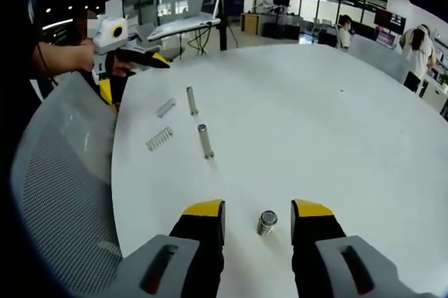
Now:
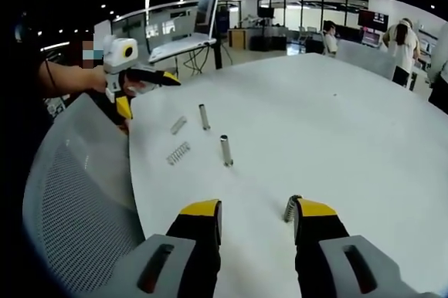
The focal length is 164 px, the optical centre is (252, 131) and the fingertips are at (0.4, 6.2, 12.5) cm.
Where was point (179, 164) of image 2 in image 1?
[158, 151]
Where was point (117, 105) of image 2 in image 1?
[100, 87]
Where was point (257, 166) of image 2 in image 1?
[241, 161]
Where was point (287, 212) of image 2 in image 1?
[264, 214]
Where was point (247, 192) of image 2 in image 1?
[224, 191]
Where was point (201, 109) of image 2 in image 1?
[188, 92]
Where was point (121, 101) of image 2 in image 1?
[103, 84]
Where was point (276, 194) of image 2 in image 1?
[257, 196]
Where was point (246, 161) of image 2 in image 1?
[228, 154]
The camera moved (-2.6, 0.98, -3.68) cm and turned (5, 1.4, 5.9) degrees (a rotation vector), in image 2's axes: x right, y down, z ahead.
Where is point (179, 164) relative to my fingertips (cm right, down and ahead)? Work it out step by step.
Match in image 1: (158, 151)
Lens distortion: too large to triangulate
Depth by eye ≈ 26.9 cm
Right of the camera ≈ -13.2 cm
Down from the camera ≈ 6.1 cm
Offset = (right, down, depth) - fingertips = (-13.2, 6.1, 26.9) - (0.4, 6.2, 12.5) = (-13.6, -0.1, 14.4) cm
Between the fingers? no
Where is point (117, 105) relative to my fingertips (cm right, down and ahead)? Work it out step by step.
Match in image 1: (100, 87)
Lens distortion: too large to triangulate
Depth by eye ≈ 20.2 cm
Right of the camera ≈ -22.5 cm
Down from the camera ≈ -4.3 cm
Offset = (right, down, depth) - fingertips = (-22.5, -4.3, 20.2) - (0.4, 6.2, 12.5) = (-22.9, -10.5, 7.7) cm
Between the fingers? no
